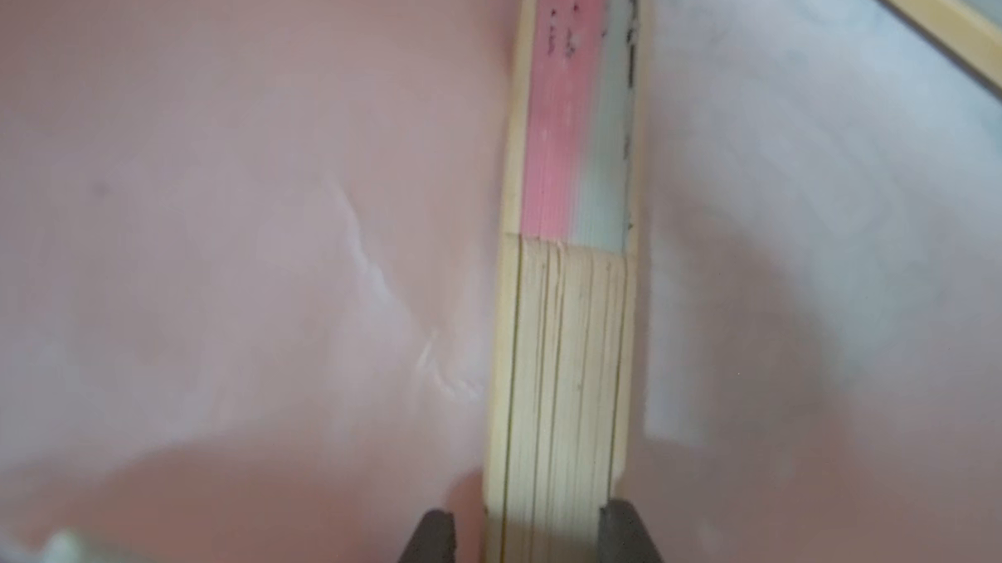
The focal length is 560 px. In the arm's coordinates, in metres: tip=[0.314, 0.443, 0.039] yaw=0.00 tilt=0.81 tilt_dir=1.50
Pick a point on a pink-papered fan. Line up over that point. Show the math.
Pink-papered fan: pixel (567, 373)
Spot straight below the gripper: (490, 532)
Error right in the picture ≈ 0.013 m
Error up in the picture ≈ 0.024 m
Picture right, in the arm's axes = (cos(yaw), sin(yaw)) = (cos(0.00), sin(0.00)) = (1.000, 0.000)
Picture up, in the arm's axes = (-sin(yaw), cos(yaw)) = (0.000, 1.000)
Move = error right × picture right + error up × picture up = 0.013 × (1.000, 0.000) + 0.024 × (0.000, 1.000) = (0.013, 0.024) m
Target = tip + move = (0.314, 0.443) + (0.013, 0.024) = (0.327, 0.467) m
Length of the move = √(0.013² + 0.024²) = 0.027 m
Lined up before moving (within 0.02 m)? 0.027 ≥ 0.02, so no
